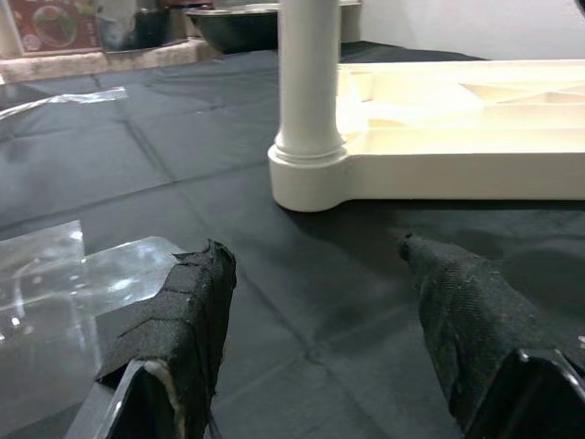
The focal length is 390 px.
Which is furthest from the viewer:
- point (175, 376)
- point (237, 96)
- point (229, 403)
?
point (237, 96)

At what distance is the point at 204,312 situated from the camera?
0.248 ft

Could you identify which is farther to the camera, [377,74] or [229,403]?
[377,74]

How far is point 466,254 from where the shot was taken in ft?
0.271

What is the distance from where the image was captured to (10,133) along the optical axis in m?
0.427

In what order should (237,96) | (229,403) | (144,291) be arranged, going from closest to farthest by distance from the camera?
(229,403), (144,291), (237,96)

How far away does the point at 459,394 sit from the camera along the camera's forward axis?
0.074 meters

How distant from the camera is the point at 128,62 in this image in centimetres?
104.0

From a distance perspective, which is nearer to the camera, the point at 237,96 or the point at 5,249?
the point at 5,249

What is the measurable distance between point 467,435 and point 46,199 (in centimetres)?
31.9

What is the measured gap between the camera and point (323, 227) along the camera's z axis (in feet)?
0.824

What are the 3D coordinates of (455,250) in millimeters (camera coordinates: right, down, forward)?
(37, 7, 87)

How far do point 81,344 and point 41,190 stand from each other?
7.36 inches

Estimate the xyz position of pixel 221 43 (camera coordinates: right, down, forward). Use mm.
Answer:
(-174, -428, 937)

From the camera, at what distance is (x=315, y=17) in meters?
0.210

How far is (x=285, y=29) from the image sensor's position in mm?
218

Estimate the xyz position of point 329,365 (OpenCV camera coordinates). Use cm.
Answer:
(1.6, 6.1, 16.0)

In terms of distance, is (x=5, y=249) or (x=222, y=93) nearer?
(x=5, y=249)

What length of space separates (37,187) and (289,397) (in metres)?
0.280

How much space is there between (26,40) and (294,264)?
1.073 meters

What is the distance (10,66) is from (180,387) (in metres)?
1.139

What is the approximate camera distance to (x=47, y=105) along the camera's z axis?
0.520m

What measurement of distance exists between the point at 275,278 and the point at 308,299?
25 mm
